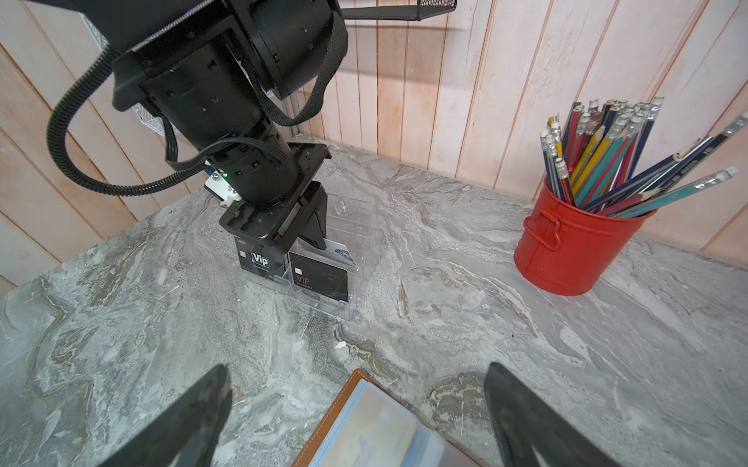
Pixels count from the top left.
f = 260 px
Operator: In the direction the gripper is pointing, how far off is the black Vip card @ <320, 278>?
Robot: Depth-wise, along the approach, the black Vip card @ <320, 278> lies in front of the fingers by 21.7 cm.
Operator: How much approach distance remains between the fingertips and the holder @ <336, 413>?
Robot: Looking down the gripper's axis, the fingertips are behind the holder @ <336, 413> by 8.9 cm.
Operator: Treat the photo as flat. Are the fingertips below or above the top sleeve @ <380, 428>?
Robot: In the photo, the fingertips are above the top sleeve @ <380, 428>.
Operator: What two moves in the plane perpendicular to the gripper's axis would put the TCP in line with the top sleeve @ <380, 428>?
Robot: The in-plane displacement from the gripper axis to the top sleeve @ <380, 428> amounts to 2.4 cm to the right and 16.9 cm down.
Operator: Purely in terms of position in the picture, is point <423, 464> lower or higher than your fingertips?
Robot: Point <423, 464> is lower in the picture.
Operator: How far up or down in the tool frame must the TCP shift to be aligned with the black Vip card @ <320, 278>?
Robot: In the tool frame, the vertical correction needed to align with the black Vip card @ <320, 278> is 12.0 cm down.
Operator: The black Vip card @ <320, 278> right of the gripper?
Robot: No.
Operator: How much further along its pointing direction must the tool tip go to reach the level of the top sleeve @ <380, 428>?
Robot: Depth-wise, along the approach, the top sleeve @ <380, 428> lies in front of the fingers by 7.3 cm.
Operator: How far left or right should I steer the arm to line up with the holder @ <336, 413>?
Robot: To be in line with the holder @ <336, 413>, the fingertips should slide 1.6 cm to the left.
